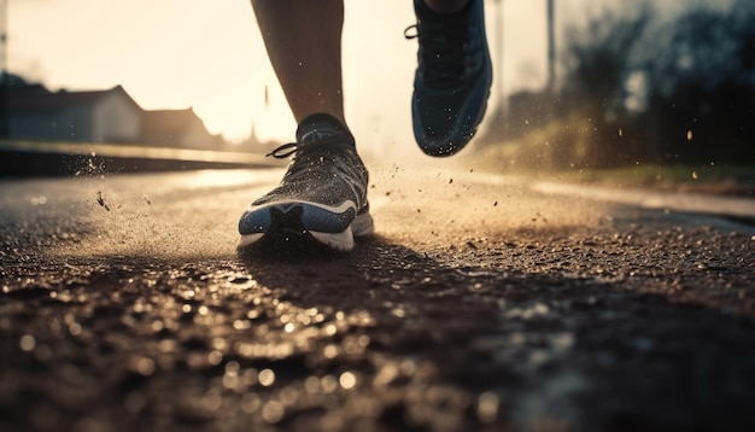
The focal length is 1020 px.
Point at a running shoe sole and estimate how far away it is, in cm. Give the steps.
Location: (306, 223)
Endpoints: (240, 223), (373, 225)
Span in pixels = sqrt((373 - 240)^2 + (225 - 223)^2) = 133 px
Physical span: about 13.0 cm
Distance from the camera = focal length * physical span / span in pixels = 1020 * 13.0 / 133 = 99.7 cm
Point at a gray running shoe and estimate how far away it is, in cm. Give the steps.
Location: (314, 191)
Endpoints: (277, 243), (351, 135)
Span in pixels = sqrt((351 - 277)^2 + (243 - 135)^2) = 131 px
Physical span: about 13.5 cm
Distance from the camera = focal length * physical span / span in pixels = 1020 * 13.5 / 131 = 105.1 cm
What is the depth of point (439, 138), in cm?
120.6
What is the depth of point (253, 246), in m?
1.03
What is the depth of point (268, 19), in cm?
119.2
